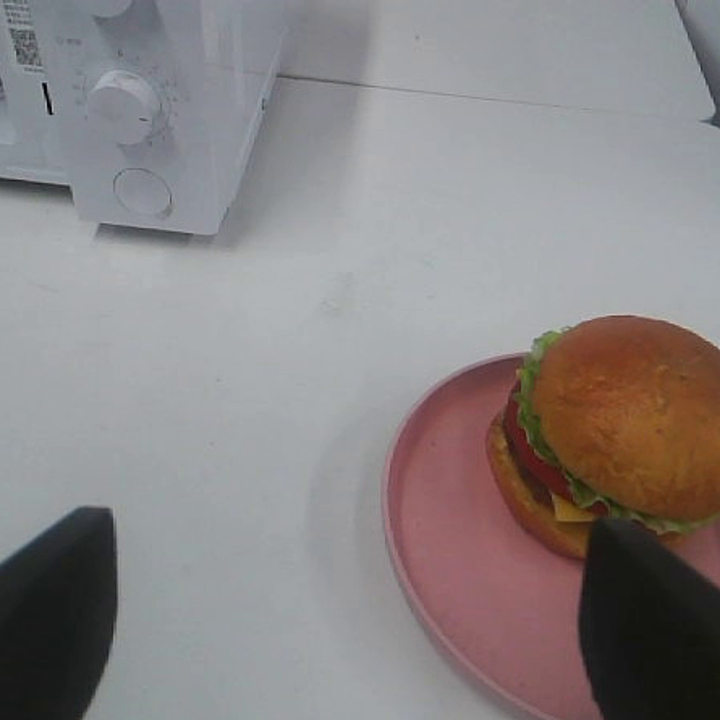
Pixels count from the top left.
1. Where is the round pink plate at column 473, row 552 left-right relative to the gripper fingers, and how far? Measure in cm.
That's 5.8 cm right.
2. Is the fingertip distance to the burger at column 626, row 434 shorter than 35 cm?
Yes.
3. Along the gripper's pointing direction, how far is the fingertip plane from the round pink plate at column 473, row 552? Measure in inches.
Estimated 8.8 in.
